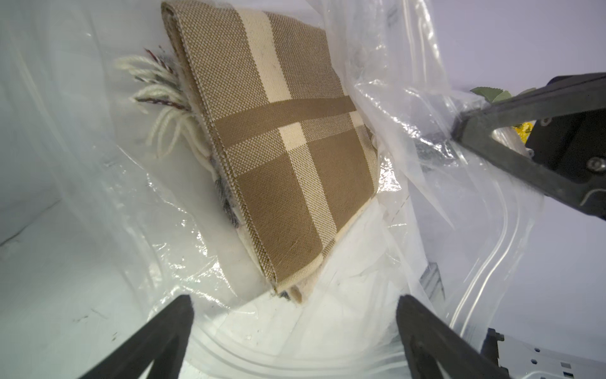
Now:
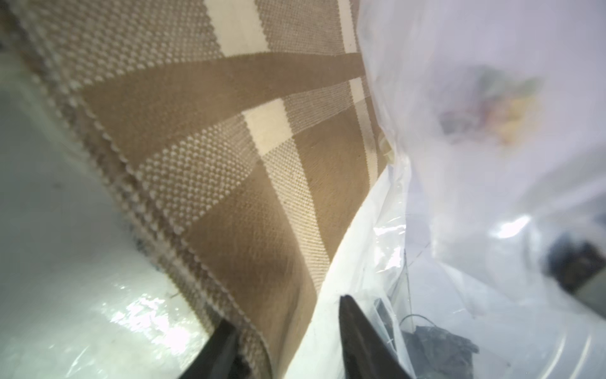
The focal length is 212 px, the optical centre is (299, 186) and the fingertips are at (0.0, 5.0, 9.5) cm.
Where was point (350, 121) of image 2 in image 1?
[352, 139]
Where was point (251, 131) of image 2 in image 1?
[282, 137]
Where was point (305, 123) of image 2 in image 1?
[315, 136]
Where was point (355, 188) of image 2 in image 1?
[359, 185]
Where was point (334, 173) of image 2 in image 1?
[339, 170]
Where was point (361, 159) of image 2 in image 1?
[363, 165]
